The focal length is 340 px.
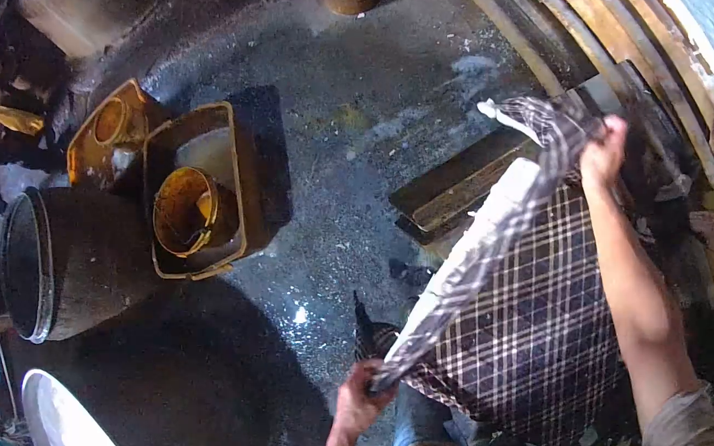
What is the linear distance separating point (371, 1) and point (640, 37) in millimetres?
1145

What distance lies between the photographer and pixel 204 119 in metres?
1.26

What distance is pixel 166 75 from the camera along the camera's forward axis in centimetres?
136.8

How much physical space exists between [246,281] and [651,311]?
1.30 meters

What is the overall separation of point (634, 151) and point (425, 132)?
812 mm

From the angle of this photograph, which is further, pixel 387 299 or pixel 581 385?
pixel 387 299

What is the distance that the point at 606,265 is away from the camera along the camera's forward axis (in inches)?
13.51

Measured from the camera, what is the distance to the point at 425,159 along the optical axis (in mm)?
1267

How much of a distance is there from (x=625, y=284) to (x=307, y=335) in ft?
3.79

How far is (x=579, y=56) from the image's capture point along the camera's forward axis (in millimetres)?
1203

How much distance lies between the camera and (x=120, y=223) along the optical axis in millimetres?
1219

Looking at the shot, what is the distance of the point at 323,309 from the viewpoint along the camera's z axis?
1.27 metres

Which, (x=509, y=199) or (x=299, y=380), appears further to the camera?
(x=299, y=380)

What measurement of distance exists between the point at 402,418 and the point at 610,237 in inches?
22.29

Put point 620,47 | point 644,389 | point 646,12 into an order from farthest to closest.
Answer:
point 620,47 > point 646,12 > point 644,389

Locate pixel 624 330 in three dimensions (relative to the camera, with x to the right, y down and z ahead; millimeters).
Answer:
(298, 123, 281)

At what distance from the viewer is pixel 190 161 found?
4.002 feet

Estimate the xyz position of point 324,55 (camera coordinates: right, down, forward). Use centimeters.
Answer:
(-16.8, -71.4, 133.0)

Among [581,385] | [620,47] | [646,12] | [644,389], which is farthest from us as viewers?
[620,47]

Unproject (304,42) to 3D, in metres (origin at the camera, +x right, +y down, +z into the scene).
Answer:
(-0.264, -0.789, 1.333)

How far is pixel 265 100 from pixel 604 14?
1452 mm

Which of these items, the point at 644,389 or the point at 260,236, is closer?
the point at 644,389

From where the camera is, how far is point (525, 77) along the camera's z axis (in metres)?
1.22
